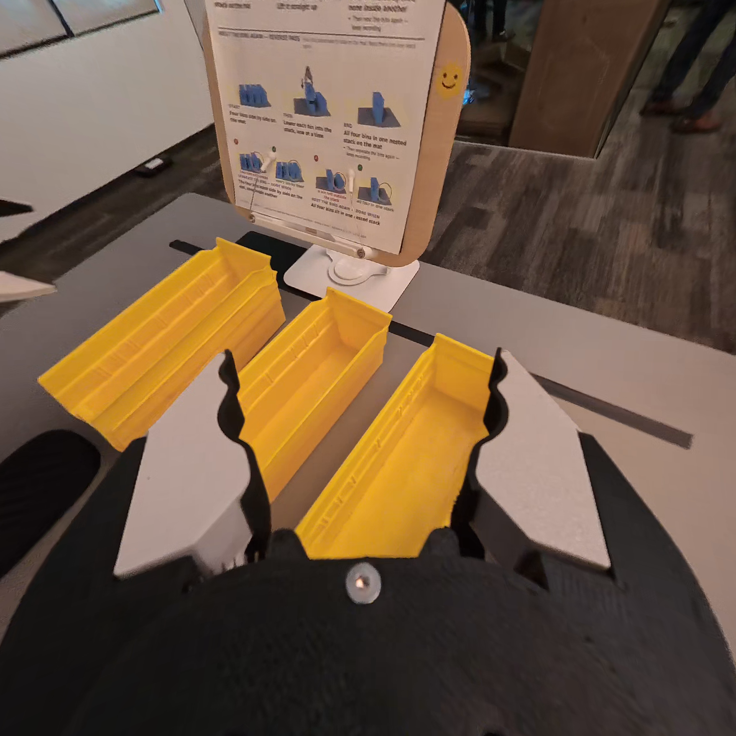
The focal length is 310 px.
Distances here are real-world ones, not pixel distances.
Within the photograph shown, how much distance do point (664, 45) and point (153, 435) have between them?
531.9 centimetres

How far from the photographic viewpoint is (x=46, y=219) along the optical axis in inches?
86.44

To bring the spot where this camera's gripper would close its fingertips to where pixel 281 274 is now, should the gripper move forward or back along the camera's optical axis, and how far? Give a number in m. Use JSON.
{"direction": "forward", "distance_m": 0.447}

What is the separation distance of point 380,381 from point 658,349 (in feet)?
1.340

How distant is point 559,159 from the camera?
6.937 feet

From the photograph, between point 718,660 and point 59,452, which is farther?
point 59,452

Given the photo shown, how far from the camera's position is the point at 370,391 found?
44.7 cm

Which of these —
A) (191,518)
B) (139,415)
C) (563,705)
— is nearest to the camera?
(563,705)

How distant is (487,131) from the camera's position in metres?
2.302

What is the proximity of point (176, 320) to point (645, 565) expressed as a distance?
0.519 meters

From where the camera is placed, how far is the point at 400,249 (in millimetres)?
388

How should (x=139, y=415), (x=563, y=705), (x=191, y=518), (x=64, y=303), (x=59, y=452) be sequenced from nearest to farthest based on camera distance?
(x=563, y=705) < (x=191, y=518) < (x=139, y=415) < (x=59, y=452) < (x=64, y=303)

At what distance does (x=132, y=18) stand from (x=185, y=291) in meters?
3.285

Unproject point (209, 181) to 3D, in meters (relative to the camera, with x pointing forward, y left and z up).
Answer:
(2.354, 1.211, 1.419)

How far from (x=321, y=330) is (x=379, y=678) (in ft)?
1.384

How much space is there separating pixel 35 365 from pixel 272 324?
409mm

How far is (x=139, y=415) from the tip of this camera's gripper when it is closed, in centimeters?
33.0

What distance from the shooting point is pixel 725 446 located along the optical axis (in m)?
0.373

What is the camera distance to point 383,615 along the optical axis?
47mm

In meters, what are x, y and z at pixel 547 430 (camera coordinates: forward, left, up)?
(0.085, -0.049, -0.017)

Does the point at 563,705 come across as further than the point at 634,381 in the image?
No

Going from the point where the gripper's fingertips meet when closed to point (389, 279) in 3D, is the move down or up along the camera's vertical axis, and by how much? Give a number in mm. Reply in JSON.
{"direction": "up", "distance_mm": 149}

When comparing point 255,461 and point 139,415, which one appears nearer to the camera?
point 255,461

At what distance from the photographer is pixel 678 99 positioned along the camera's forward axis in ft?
7.996

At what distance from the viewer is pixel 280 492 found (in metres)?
0.380

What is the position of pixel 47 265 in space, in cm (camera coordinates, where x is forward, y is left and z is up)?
(193.8, 201.3, 64.4)

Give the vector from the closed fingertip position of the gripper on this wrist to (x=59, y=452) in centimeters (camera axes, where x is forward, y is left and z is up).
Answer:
(25.8, 40.9, -12.6)
